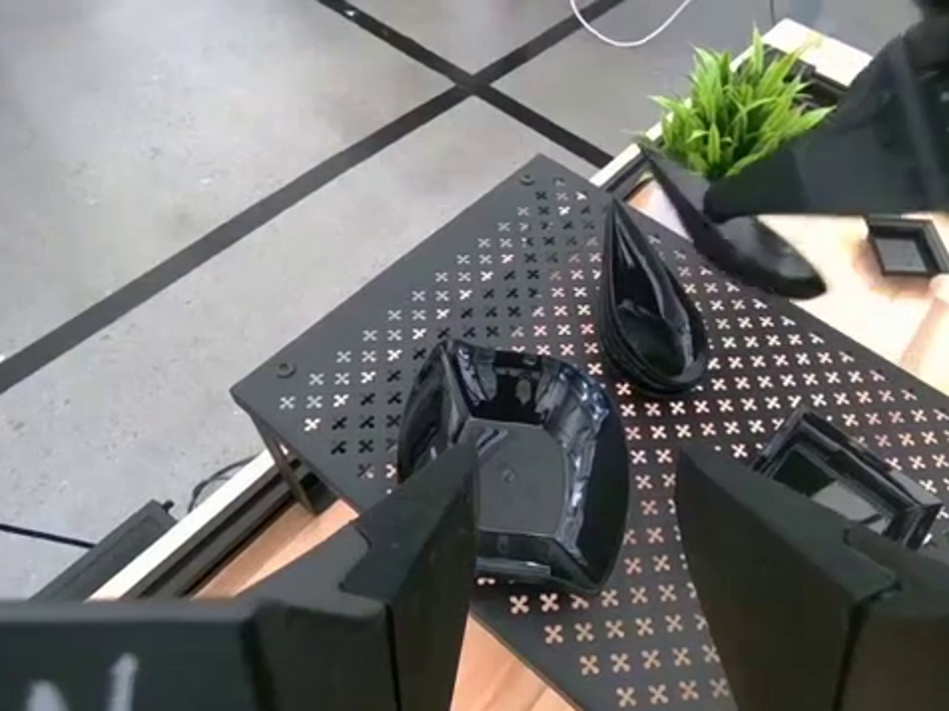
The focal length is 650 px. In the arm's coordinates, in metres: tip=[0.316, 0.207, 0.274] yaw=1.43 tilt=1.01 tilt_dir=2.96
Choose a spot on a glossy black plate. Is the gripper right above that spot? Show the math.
Glossy black plate: pixel (503, 399)
Spot straight below the gripper: (526, 673)
Error right in the image ≈ -0.011 m
Error up in the image ≈ 0.097 m
Image right, in the arm's axes = (cos(yaw), sin(yaw)) = (cos(1.43), sin(1.43)) = (0.140, 0.990)
Image up, in the arm's axes = (-sin(yaw), cos(yaw)) = (-0.990, 0.140)
Move = error right × image right + error up × image up = -0.011 × (0.140, 0.990) + 0.097 × (-0.990, 0.140) = (-0.098, 0.003) m
New position = tip + move = (0.316, 0.207) + (-0.098, 0.003) = (0.218, 0.210) m
Distance to move = √((-0.098)² + 0.003²) = 0.098 m
Lined up (within 0.02 m)? 0.098 ≥ 0.02, so no
